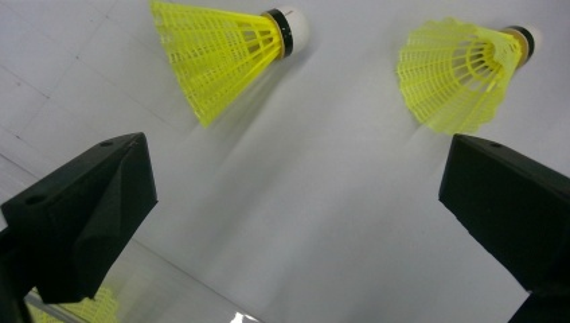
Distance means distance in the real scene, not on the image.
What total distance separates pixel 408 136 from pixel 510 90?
79 mm

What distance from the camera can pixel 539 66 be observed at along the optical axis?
0.20m

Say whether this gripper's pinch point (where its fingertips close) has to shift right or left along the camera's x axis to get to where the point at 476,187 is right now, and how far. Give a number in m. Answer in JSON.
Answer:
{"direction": "right", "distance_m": 0.047}

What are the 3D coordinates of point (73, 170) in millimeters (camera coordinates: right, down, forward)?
(-46, 2, 63)

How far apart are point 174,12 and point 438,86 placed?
0.16 meters

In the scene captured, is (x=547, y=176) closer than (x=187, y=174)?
Yes

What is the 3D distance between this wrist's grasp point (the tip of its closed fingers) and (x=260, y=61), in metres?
0.07

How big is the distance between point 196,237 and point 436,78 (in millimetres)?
188

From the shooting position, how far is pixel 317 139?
0.628 ft

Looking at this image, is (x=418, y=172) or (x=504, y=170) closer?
(x=504, y=170)

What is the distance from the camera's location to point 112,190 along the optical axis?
68 millimetres

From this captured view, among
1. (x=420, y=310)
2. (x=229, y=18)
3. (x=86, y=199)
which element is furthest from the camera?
(x=420, y=310)

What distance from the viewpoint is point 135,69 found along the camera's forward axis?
0.18 meters

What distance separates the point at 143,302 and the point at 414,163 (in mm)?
204

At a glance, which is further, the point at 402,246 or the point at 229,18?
the point at 402,246

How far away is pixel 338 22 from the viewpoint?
0.605 feet

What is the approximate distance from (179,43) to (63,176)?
8.7cm

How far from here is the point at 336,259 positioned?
7.90 inches

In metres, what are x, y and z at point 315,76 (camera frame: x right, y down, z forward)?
(0.019, -0.055, 0.187)

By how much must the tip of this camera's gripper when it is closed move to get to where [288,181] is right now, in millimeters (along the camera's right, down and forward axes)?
(-3, 17, 85)

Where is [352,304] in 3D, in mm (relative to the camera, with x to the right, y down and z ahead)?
(48, 101, 205)

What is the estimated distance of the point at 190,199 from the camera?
188 mm

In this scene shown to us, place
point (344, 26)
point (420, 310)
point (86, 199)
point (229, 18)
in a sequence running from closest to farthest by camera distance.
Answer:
point (86, 199), point (229, 18), point (344, 26), point (420, 310)

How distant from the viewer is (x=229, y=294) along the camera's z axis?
0.644ft

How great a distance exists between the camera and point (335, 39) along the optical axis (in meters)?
0.19

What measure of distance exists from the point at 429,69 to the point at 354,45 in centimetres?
5.2

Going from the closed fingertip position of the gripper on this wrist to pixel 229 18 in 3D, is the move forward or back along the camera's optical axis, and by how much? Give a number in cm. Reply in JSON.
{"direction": "forward", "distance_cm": 3.5}
